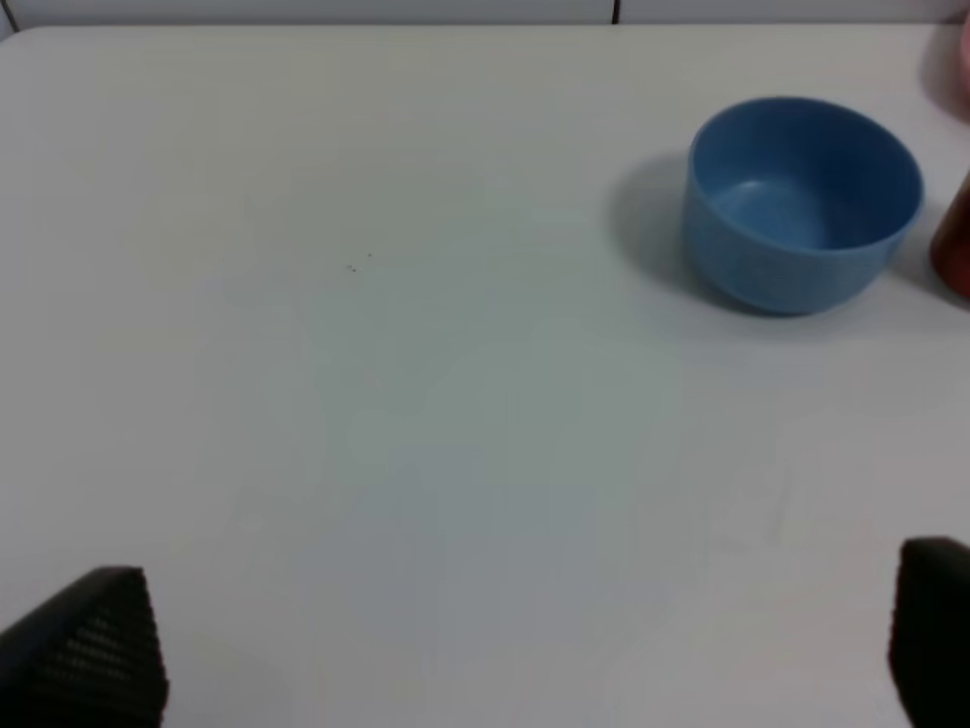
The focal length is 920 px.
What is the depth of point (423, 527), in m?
0.381
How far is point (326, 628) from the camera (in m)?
0.352
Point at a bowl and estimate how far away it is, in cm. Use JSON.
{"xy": [804, 200], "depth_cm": 50.3}
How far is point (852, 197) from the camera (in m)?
0.487
